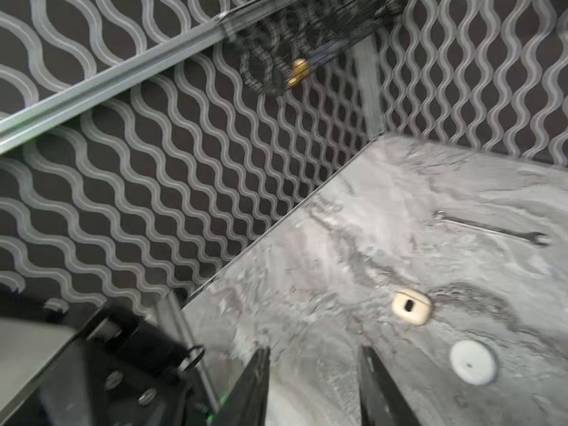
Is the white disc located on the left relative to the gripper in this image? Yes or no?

No.

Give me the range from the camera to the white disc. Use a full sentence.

The depth of the white disc is 32.2cm.

